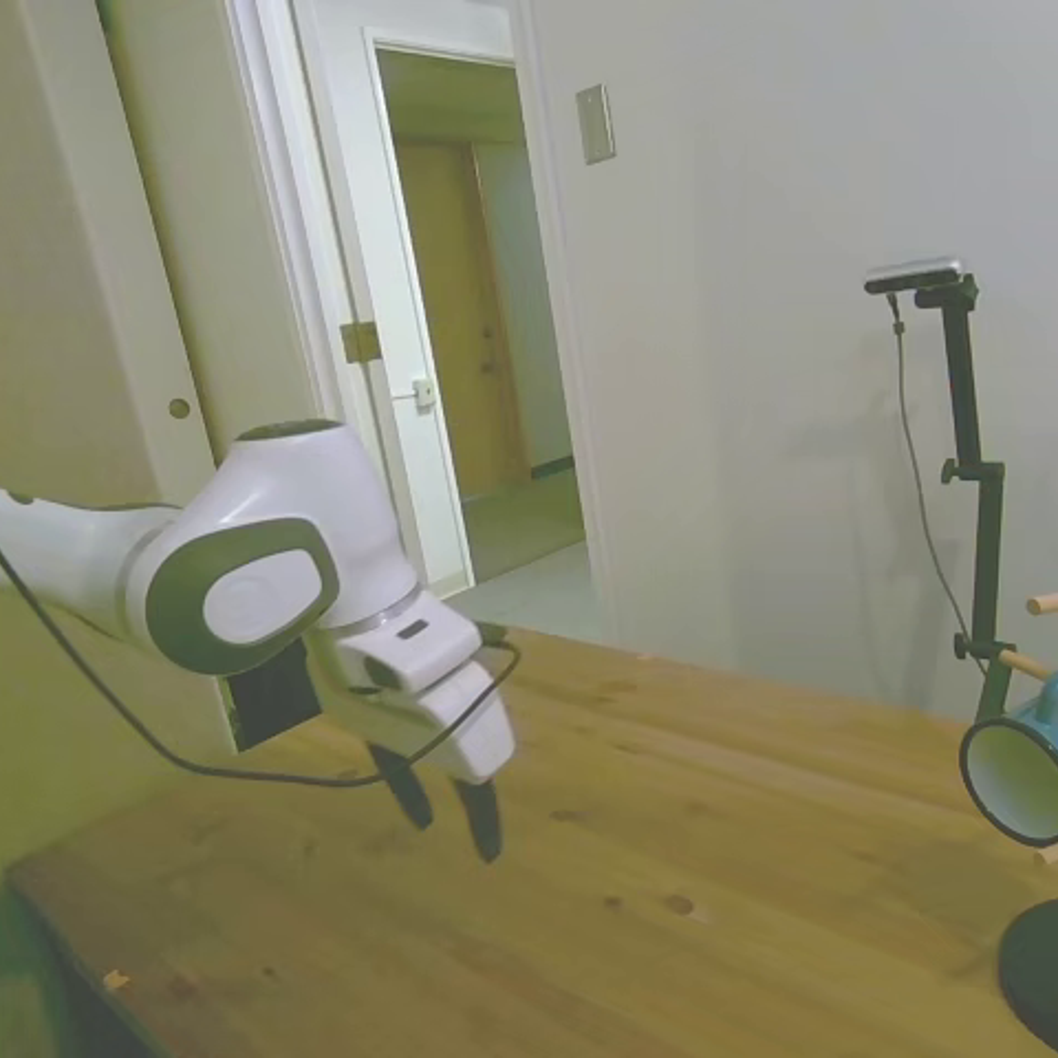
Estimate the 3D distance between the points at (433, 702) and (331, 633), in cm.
8.4
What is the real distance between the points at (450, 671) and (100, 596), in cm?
21.8
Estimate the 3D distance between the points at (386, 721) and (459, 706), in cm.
9.9
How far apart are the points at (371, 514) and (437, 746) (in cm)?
16.6
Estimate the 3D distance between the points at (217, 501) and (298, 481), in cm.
4.7
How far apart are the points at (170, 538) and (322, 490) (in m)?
0.09
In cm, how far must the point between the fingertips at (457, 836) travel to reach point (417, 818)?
4.2
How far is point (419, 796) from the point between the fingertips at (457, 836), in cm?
4.7
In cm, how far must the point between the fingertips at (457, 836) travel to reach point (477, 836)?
6.1
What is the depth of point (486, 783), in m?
0.63
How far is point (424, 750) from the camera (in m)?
0.61
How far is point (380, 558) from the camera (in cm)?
57.7
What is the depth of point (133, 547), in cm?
52.0
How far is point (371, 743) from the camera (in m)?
0.69
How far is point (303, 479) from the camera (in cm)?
53.7
